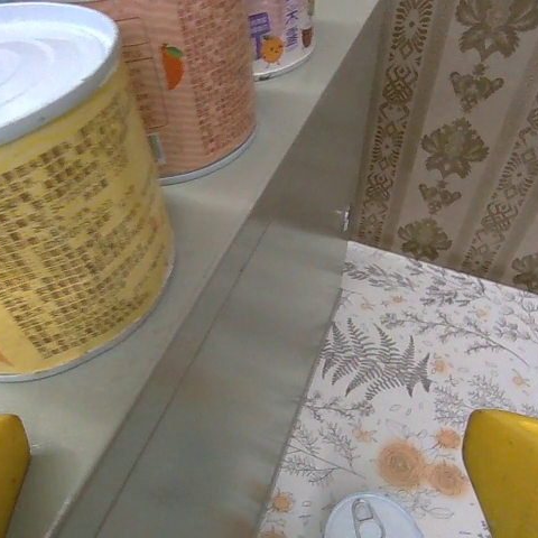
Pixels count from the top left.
Which way must the camera pan, right or left, for the white pull-tab lid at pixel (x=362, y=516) to leave the frame without ever passing the middle?
left
Does dragging the white pull-tab lid leftward take it away from the middle of the image?
no
